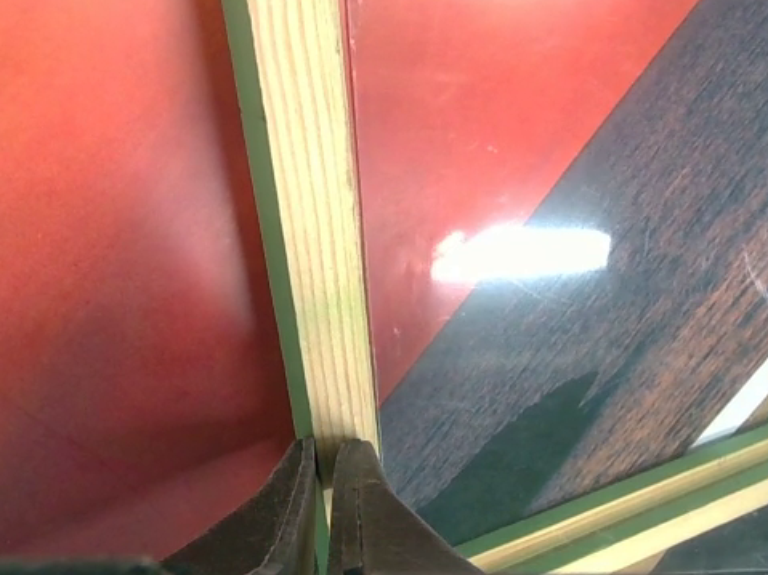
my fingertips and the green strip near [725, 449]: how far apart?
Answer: 181mm.
